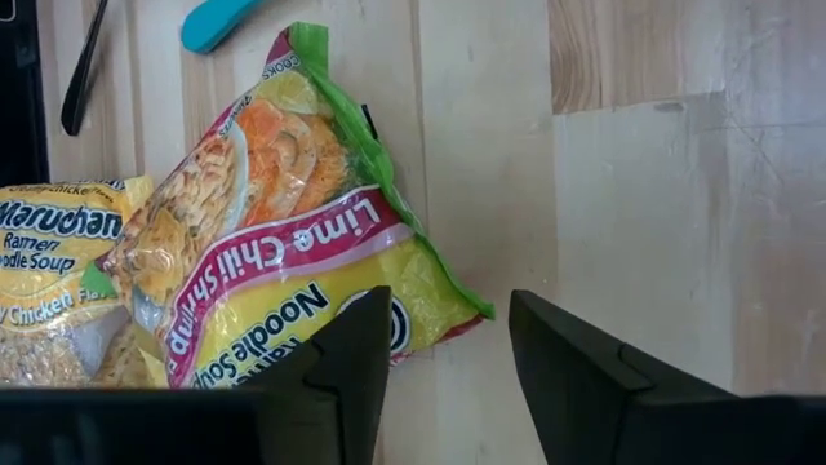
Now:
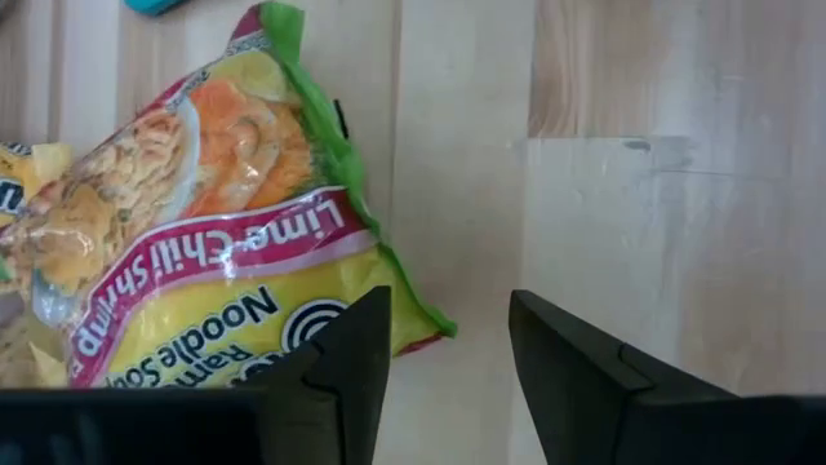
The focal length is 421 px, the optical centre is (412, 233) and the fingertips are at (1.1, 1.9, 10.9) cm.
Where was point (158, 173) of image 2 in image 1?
[217, 191]
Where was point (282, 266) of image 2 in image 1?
[327, 264]
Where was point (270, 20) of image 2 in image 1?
[298, 40]
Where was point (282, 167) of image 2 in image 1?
[319, 173]
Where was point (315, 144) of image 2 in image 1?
[348, 148]
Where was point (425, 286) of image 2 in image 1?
[464, 271]
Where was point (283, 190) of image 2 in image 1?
[322, 194]
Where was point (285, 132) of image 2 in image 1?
[320, 141]
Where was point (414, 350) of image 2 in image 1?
[459, 334]
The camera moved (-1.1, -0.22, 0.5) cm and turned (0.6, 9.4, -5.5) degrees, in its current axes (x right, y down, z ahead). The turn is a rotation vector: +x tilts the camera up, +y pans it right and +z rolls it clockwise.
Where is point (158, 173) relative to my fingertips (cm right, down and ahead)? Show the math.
Same point in image 1: (217, 191)
Lens distortion: small
Without the rotation = (217, 191) rotated by (-0.6, -9.4, 5.5) degrees = (131, 168)
Parallax in x = 131 - 158 = -27 px
Pixels from centre = 131 - 412 = -281 px
Depth = (focal length * move right - pixels from centre * move ahead) / parallax = (421 * (-1.1) - (-281) * 0.5) / (-27) = (-463.1 - (-140.5)) / (-27) = -322.6 / (-27) = 11.9 cm
Right of the camera = (x - centre x) * depth / focal length = (158 - 412) * 11.9 / 421 = -7.2 cm
Down from the camera = (y - centre y) * depth / focal length = (173 - 233) * 11.9 / 421 = -1.7 cm
Offset = (right, down, depth) - fingertips = (-7.2, -1.7, 11.9) - (1.1, 1.9, 10.9) = (-8.3, -3.6, 1.0) cm
Would closing now pinch that exact spot? no
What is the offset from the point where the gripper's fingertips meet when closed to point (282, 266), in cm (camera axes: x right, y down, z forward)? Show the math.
Same point in image 1: (327, 264)
Lens distortion: small
Without the rotation = (327, 264) rotated by (-0.6, -9.4, 5.5) degrees = (249, 258)
Parallax in x = 249 - 282 = -33 px
Pixels from centre = 249 - 412 = -163 px
Depth = (focal length * move right - pixels from centre * move ahead) / parallax = (421 * (-1.1) - (-163) * 0.5) / (-33) = (-463.1 - (-81.5)) / (-33) = -381.6 / (-33) = 11.6 cm
Right of the camera = (x - centre x) * depth / focal length = (282 - 412) * 11.6 / 421 = -3.6 cm
Down from the camera = (y - centre y) * depth / focal length = (266 - 233) * 11.6 / 421 = 0.9 cm
Offset = (right, down, depth) - fingertips = (-3.6, 0.9, 11.6) - (1.1, 1.9, 10.9) = (-4.7, -1.0, 0.7) cm
Would closing now pinch that exact spot? maybe
